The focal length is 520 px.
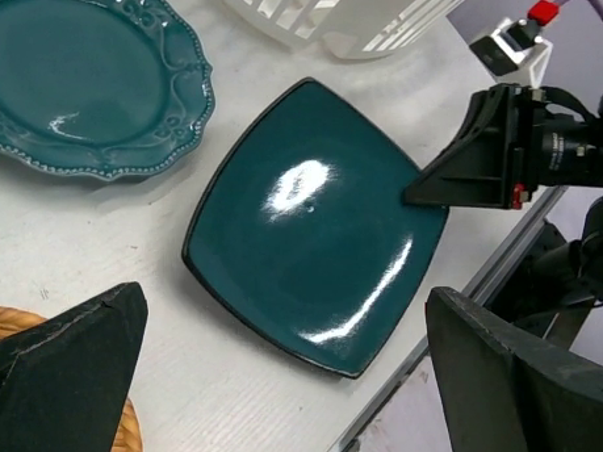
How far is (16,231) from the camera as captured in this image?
323 millimetres

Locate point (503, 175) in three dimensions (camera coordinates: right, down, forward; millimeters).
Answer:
(160, -40, 408)

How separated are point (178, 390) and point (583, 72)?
26.50 inches

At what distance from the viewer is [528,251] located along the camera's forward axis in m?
0.58

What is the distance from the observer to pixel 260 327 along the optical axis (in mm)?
360

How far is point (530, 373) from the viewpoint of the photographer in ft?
0.27

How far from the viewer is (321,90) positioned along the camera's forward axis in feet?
1.28

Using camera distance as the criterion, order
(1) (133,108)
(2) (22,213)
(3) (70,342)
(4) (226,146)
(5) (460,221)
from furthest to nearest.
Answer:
(5) (460,221) > (4) (226,146) > (1) (133,108) > (2) (22,213) > (3) (70,342)

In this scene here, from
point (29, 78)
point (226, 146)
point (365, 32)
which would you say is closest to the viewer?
point (29, 78)

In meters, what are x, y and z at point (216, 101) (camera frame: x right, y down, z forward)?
(-0.074, -0.107, 0.449)

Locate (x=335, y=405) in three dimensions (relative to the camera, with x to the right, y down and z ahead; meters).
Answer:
(0.026, 0.136, 0.388)

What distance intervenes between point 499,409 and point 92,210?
12.60 inches

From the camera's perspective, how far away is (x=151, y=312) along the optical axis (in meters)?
0.35

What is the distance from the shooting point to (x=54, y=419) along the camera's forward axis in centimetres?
9.7

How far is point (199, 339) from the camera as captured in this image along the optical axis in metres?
0.35

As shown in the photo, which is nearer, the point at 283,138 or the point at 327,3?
the point at 283,138

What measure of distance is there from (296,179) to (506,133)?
0.551ft

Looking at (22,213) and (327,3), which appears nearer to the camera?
(22,213)

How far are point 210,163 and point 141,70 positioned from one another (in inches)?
3.63

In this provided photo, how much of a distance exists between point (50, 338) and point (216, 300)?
252mm

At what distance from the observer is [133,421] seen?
0.29 metres

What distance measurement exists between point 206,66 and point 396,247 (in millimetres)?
215

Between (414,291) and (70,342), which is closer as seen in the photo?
(70,342)
